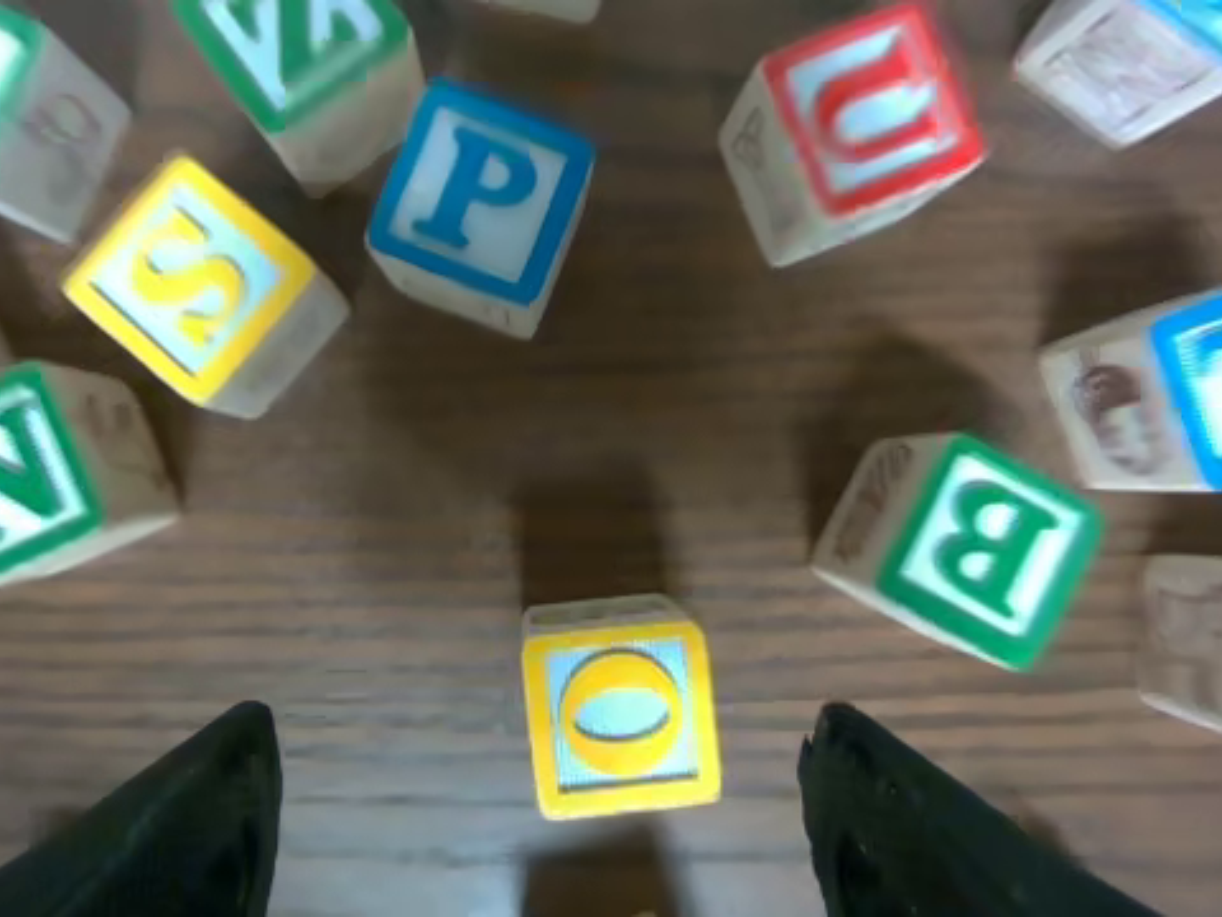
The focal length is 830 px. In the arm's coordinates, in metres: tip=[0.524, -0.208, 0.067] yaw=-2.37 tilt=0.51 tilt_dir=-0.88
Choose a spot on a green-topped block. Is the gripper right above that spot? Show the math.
Green-topped block: pixel (955, 546)
Spot straight below the gripper: (519, 688)
Offset right in the image ≈ 0.069 m
Offset up in the image ≈ 0.022 m
Image right, in the arm's axes = (cos(yaw), sin(yaw)) = (cos(-2.37), sin(-2.37)) = (-0.717, -0.697)
Image up, in the arm's axes = (-sin(yaw), cos(yaw)) = (0.697, -0.717)
Move = offset right · image right + offset up · image up = 0.069 · (-0.717, -0.697) + 0.022 · (0.697, -0.717) = (-0.034, -0.064) m
Goal = tip + move = (0.524, -0.208) + (-0.034, -0.064) = (0.490, -0.272) m
Length of the move = √((-0.034)² + (-0.064)²) = 0.072 m
Lined up (within 0.02 m)? 0.072 ≥ 0.02, so no
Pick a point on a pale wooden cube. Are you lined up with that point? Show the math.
Pale wooden cube: pixel (849, 141)
Spot straight below the gripper: (519, 688)
Offset right in the image ≈ 0.053 m
Offset up in the image ≈ 0.087 m
Image right, in the arm's axes = (cos(yaw), sin(yaw)) = (cos(-2.37), sin(-2.37)) = (-0.717, -0.697)
Image up, in the arm's axes = (-sin(yaw), cos(yaw)) = (0.697, -0.717)
Move = offset right · image right + offset up · image up = 0.053 · (-0.717, -0.697) + 0.087 · (0.697, -0.717) = (0.023, -0.099) m
Goal = tip + move = (0.524, -0.208) + (0.023, -0.099) = (0.547, -0.307) m
Length of the move = √(0.023² + (-0.099)²) = 0.102 m
Lined up (within 0.02 m)? 0.102 ≥ 0.02, so no
